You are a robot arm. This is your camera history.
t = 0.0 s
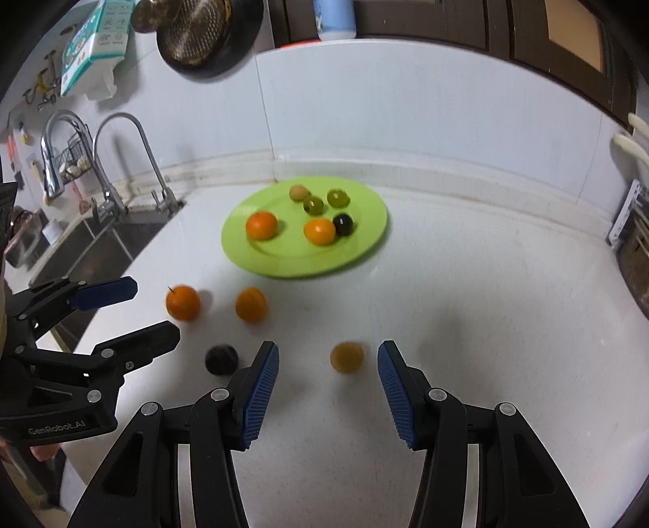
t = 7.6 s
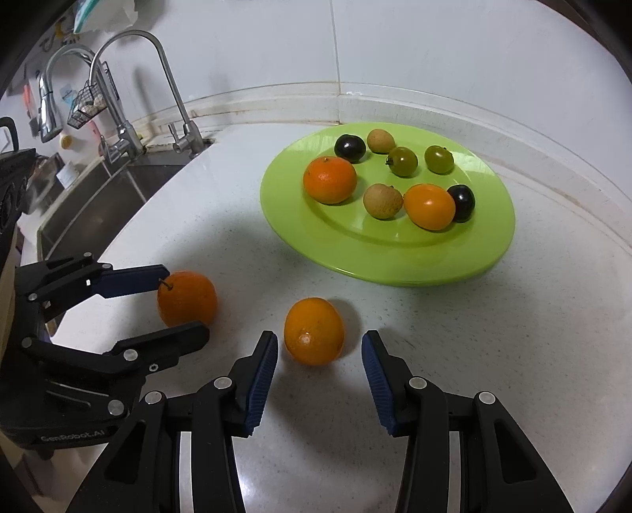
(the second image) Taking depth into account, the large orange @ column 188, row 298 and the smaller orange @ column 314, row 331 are 3 inches apart.
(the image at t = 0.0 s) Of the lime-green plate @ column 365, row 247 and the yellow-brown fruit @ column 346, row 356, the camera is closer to the yellow-brown fruit.
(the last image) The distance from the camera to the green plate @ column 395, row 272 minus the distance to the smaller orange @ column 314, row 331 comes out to 1 inch.
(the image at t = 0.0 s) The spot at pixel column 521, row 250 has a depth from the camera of 11 inches.
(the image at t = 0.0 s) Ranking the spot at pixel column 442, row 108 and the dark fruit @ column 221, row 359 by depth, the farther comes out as the spot at pixel column 442, row 108.
